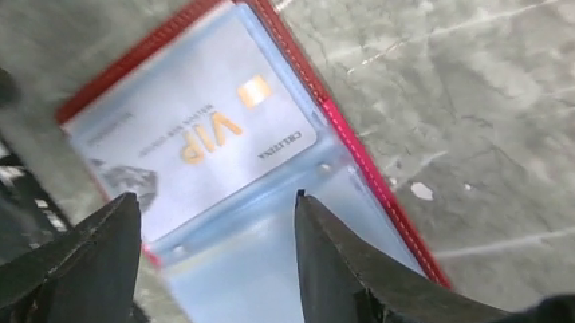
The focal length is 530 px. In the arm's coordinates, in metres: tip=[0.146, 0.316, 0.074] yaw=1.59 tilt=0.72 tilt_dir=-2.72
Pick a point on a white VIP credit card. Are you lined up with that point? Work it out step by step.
White VIP credit card: pixel (203, 121)
Spot straight below the gripper: (267, 163)
Offset right in the picture ≈ -0.025 m
Offset up in the picture ≈ 0.014 m
Picture right, in the arm's axes = (cos(yaw), sin(yaw)) = (cos(1.59), sin(1.59)) = (-0.019, 1.000)
Picture up, in the arm's axes = (-sin(yaw), cos(yaw)) = (-1.000, -0.019)
Move = offset right × picture right + offset up × picture up = -0.025 × (-0.019, 1.000) + 0.014 × (-1.000, -0.019) = (-0.014, -0.025) m
Target = tip + move = (0.146, 0.316) + (-0.014, -0.025) = (0.132, 0.291) m
Distance to move = √((-0.014)² + (-0.025)²) = 0.029 m
Lined up (within 0.02 m)? 0.029 ≥ 0.02, so no
